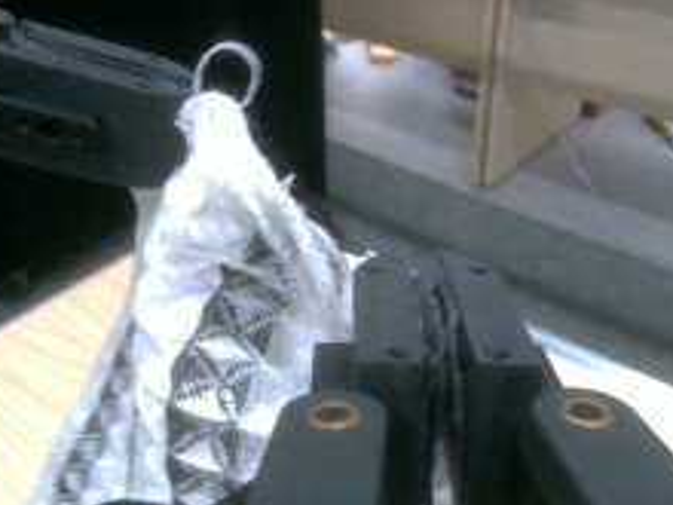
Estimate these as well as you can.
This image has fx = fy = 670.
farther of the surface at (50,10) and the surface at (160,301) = the surface at (50,10)
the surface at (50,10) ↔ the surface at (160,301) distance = 129 centimeters
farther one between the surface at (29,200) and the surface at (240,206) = the surface at (29,200)
